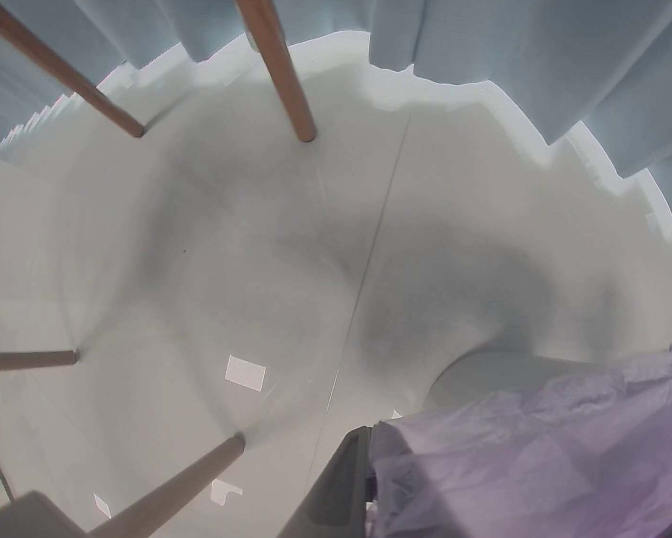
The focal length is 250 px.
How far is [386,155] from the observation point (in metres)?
0.30

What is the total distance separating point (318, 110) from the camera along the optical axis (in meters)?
0.33

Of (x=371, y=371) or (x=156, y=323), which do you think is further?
(x=156, y=323)

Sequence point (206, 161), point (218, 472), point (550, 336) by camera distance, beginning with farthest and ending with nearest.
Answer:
1. point (206, 161)
2. point (550, 336)
3. point (218, 472)

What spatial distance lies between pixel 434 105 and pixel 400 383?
1.261ft

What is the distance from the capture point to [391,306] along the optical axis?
27.2 cm

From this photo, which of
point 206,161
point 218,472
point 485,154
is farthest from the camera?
point 206,161

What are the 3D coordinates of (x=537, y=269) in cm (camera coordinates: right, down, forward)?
(26.0, -0.7, 25.7)

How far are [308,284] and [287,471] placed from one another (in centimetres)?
24.2

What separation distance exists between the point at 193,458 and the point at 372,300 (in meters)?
0.34

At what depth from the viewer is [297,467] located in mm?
250

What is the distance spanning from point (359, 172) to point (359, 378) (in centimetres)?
25.1

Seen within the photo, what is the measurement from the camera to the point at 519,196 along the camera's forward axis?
274 mm

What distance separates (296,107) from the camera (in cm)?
25.8

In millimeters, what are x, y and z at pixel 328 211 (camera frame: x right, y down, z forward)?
(-10, -71, 300)

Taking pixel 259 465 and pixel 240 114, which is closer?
pixel 259 465

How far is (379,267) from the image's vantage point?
0.922 ft

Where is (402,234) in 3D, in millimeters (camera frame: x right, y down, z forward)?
(78, -42, 284)

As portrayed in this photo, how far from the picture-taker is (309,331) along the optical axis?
0.28m

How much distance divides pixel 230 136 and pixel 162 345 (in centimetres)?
31.2

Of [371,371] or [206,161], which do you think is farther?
[206,161]

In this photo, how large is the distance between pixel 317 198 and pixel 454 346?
24.4 centimetres

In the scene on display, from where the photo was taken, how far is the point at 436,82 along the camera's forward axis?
0.957ft
